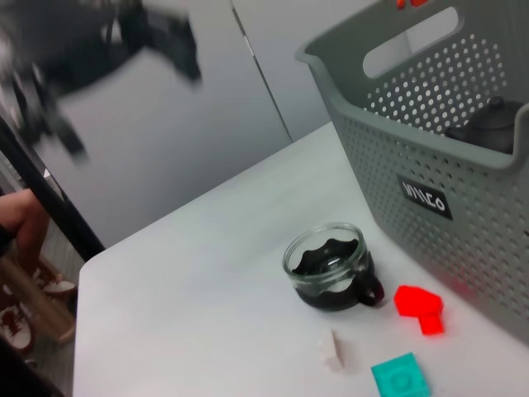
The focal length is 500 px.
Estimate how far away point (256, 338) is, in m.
0.454
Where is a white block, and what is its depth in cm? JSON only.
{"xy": [329, 353], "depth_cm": 39.6}
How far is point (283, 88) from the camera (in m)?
0.859
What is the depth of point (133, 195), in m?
0.891
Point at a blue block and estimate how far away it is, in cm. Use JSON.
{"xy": [399, 378], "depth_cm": 34.5}
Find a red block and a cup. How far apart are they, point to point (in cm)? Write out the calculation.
Red block: pixel (414, 301), depth: about 39.3 cm
Cup: pixel (327, 262), depth: about 46.5 cm
Gap across the image: about 6.3 cm
Depth gap = 46.5 - 39.3 = 7.2 cm
Straight-line distance = sqrt(gap across the image^2 + depth gap^2) = sqrt(6.3^2 + 7.2^2) = 9.6 cm
